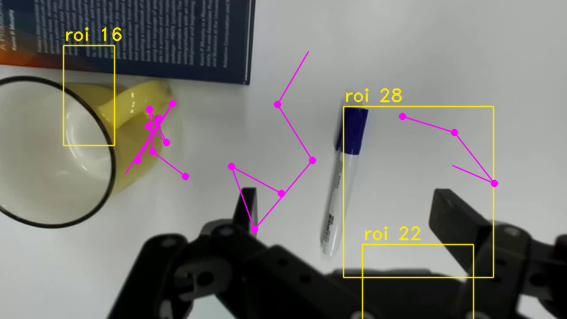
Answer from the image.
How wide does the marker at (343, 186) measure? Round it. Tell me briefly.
A gripper closing on the marker at (343, 186) needs an opening of about 2 cm.
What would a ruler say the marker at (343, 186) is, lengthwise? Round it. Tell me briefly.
The longest side of the marker at (343, 186) is approximately 14 cm.
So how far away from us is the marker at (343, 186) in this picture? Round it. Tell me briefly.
The marker at (343, 186) lies at roughly 27 cm from the camera.
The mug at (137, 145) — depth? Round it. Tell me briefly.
From where the picture was taken, the mug at (137, 145) is about 23 cm away.
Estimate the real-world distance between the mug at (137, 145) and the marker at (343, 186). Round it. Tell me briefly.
The mug at (137, 145) and the marker at (343, 186) are 16 cm apart.
